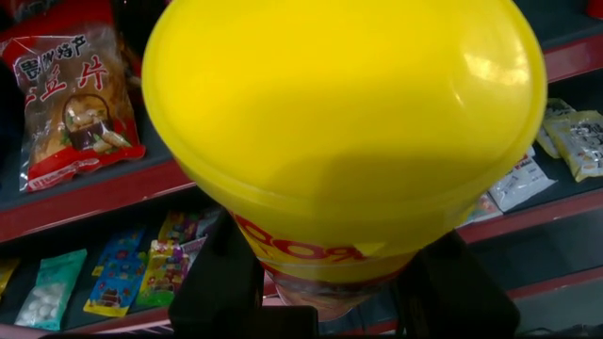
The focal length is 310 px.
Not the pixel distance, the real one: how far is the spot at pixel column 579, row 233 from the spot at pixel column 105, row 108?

50.2 in

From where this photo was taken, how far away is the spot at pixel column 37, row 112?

15.9 in

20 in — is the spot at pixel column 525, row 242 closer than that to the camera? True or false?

false

